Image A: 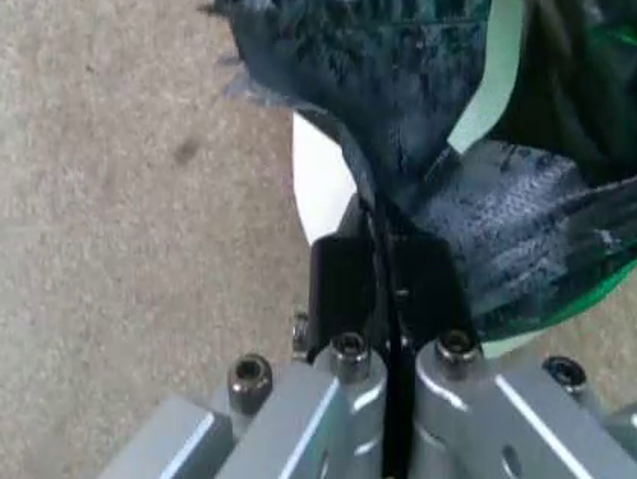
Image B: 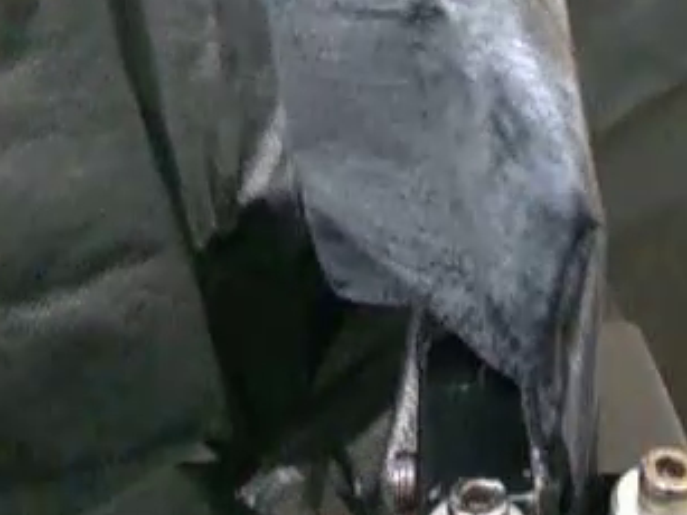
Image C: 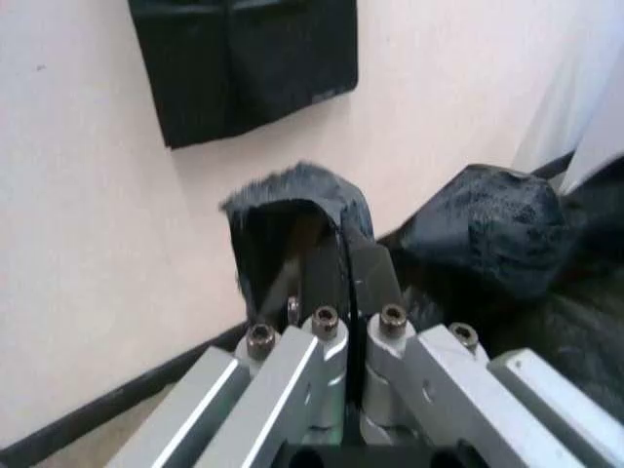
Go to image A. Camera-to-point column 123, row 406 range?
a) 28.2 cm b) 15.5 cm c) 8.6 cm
a
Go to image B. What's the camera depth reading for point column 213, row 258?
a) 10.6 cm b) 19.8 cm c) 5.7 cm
b
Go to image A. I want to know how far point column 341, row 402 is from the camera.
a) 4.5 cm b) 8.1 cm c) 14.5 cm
b
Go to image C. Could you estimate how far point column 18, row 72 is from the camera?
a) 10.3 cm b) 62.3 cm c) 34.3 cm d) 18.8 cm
c
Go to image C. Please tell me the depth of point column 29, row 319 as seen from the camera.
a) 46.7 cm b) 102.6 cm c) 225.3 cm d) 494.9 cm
a
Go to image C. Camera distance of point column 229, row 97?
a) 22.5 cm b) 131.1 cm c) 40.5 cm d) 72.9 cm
c
